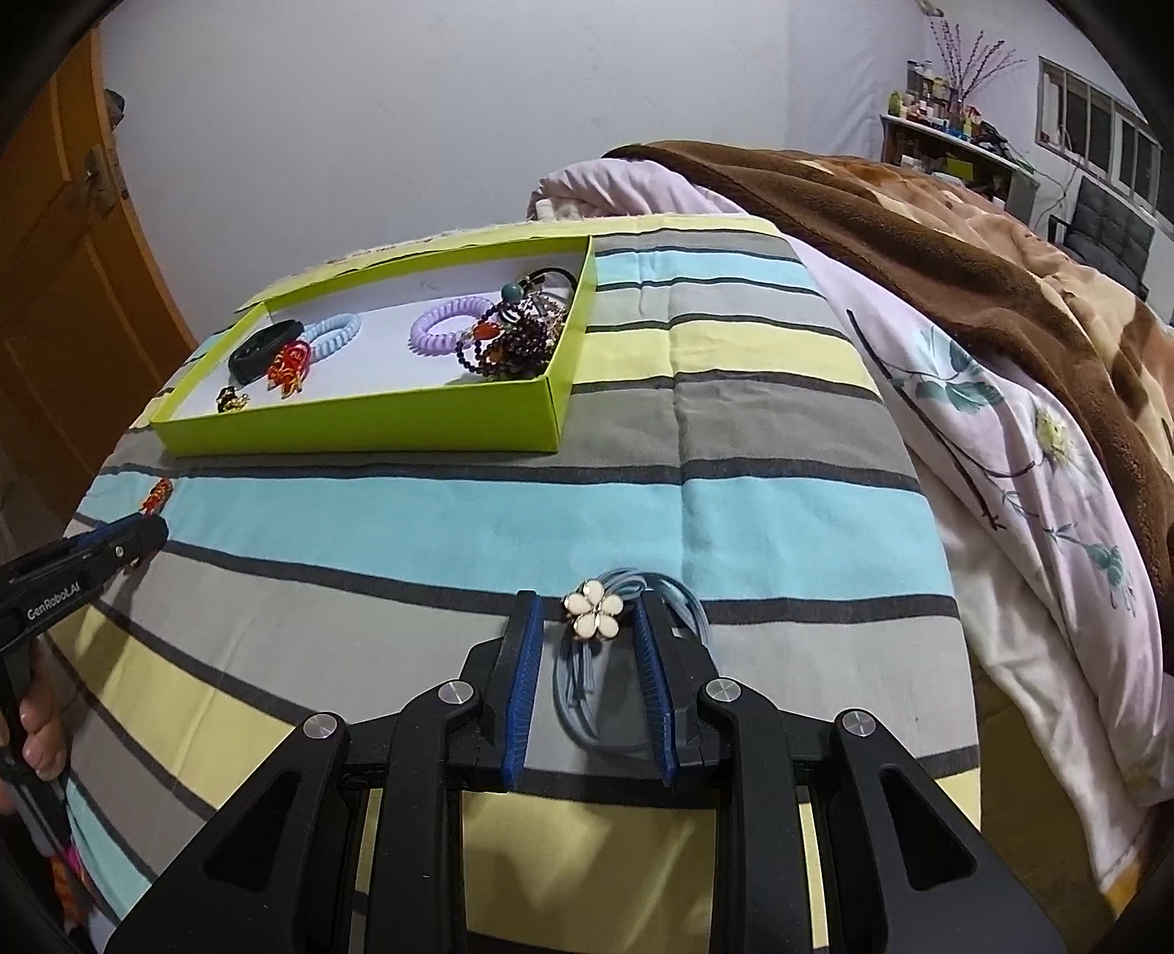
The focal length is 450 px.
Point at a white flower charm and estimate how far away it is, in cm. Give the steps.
Position in the image: (593, 607)
Edge pixels: (585, 581), (606, 638)
Apparent span = √((606 - 585)² + (638 - 581)²) = 61 px
Real span ≈ 1.6 cm
Depth = focal length · real span / apparent span = 450 · 1.6 / 61 = 11.8 cm
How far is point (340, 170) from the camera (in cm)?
84.0
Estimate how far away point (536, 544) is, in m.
0.144
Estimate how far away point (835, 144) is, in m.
1.245
